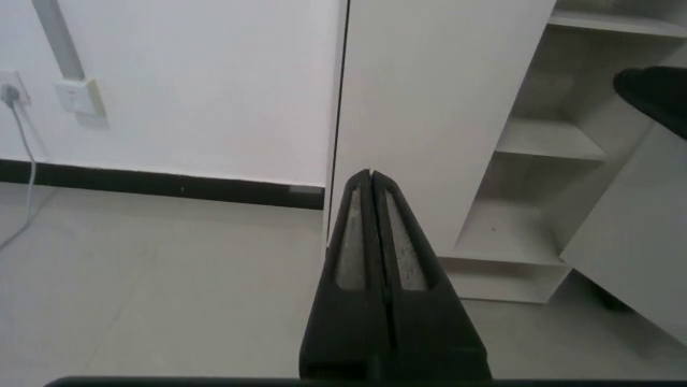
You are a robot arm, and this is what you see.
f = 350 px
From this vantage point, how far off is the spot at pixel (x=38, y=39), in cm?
about 51.2 cm
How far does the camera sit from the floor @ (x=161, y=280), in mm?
about 535 mm
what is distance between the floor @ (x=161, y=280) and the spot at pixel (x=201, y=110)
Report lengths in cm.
about 27.7 cm
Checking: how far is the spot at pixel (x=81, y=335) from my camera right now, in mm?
about 461 mm
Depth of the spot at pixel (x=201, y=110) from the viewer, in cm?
about 57.3 cm
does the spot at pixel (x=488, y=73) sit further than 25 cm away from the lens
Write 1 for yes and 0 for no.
1
